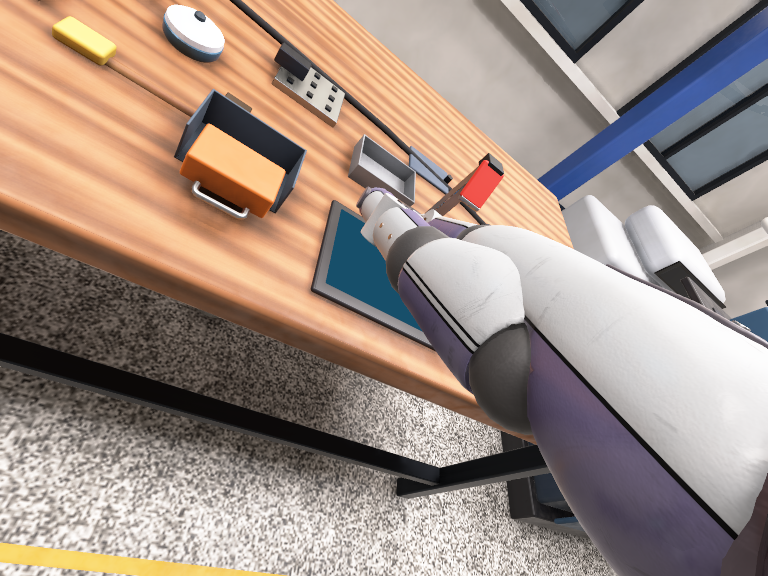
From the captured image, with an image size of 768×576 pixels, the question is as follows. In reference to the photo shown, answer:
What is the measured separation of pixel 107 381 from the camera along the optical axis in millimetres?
810

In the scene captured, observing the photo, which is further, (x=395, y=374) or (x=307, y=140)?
(x=307, y=140)

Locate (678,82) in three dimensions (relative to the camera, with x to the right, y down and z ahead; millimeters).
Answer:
(1808, -1262, 2399)

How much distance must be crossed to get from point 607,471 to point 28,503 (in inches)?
45.64

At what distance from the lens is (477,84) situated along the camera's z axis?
10.051 ft

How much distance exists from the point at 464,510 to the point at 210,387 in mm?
1056

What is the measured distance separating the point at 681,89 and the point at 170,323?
3009 millimetres

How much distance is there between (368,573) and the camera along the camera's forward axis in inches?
46.01

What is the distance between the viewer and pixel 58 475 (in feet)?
2.82

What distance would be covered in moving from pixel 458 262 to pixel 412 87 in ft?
3.79

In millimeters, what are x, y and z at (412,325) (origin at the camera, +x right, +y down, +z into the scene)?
(44, 57, 599)

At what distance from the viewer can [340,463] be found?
50.40 inches

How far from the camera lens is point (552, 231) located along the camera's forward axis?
1267 millimetres

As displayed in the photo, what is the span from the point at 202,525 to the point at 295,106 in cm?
100.3

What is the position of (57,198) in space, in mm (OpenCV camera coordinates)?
(-320, -88, 383)

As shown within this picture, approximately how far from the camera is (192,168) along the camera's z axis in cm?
44.2

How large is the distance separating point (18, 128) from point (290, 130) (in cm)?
35.9

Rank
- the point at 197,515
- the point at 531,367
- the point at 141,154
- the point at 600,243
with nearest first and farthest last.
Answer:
the point at 531,367, the point at 141,154, the point at 197,515, the point at 600,243

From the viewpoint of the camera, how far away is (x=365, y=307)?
55.9 centimetres

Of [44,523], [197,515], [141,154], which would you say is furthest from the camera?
[197,515]

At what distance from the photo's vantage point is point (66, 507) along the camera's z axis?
0.84m

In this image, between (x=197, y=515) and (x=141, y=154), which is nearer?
(x=141, y=154)

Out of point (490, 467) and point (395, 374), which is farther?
point (490, 467)
